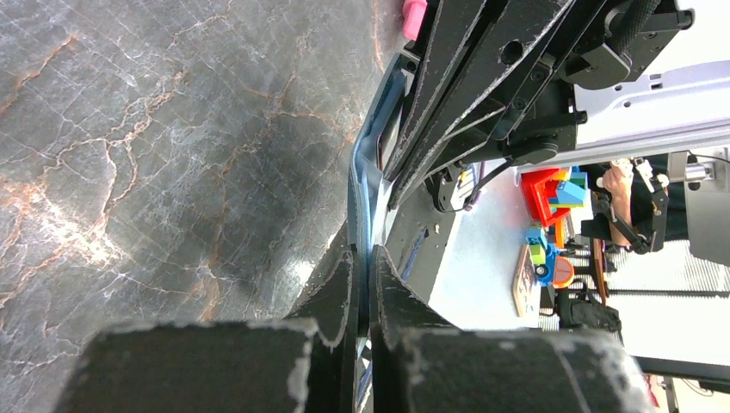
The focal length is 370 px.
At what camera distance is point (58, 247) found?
14.0 centimetres

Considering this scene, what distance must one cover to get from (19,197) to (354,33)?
268mm

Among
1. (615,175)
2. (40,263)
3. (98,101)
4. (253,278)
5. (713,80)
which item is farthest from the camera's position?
(615,175)

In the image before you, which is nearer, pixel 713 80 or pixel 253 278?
pixel 253 278

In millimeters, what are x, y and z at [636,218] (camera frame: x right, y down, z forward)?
(952, 35, 1326)

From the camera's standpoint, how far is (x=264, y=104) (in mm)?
232

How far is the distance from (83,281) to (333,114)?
195 millimetres

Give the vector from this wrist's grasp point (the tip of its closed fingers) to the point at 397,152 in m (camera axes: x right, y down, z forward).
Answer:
(0.013, -0.042, 0.013)

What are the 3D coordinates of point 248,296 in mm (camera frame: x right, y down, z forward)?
(-69, 49, 209)

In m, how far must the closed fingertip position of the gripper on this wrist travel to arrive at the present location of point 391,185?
0.034

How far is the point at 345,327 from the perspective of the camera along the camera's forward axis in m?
0.073

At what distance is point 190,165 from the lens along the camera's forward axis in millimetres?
188

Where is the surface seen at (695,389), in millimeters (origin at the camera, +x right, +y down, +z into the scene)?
(3044, 1703, 3479)

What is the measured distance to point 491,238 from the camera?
1.935 feet

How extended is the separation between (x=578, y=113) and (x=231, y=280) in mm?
349

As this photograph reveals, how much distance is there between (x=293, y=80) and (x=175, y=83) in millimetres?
87

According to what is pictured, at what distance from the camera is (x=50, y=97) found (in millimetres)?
143

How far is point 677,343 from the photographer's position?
343.0 centimetres

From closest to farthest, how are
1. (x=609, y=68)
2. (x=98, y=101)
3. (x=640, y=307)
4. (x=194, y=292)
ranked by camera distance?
(x=98, y=101) < (x=194, y=292) < (x=609, y=68) < (x=640, y=307)

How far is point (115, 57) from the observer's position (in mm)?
163

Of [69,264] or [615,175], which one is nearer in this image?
[69,264]

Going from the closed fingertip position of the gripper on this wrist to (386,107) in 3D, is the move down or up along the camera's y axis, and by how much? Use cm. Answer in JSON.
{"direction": "up", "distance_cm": 6.6}

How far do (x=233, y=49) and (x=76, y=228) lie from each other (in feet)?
0.422

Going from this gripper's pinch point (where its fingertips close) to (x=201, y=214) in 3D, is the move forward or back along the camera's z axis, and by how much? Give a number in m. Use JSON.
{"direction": "forward", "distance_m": 0.041}

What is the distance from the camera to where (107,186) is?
15.6 centimetres

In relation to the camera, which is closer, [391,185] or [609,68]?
[391,185]

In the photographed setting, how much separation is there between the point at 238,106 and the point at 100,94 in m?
0.070
